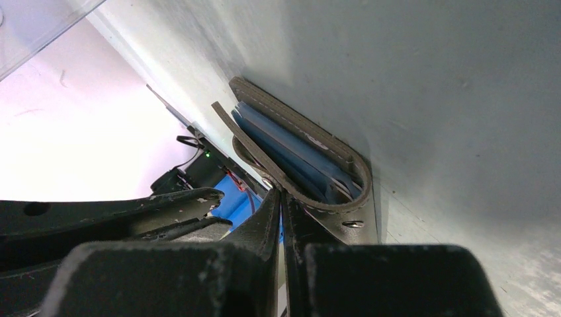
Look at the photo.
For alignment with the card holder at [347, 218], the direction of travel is right.
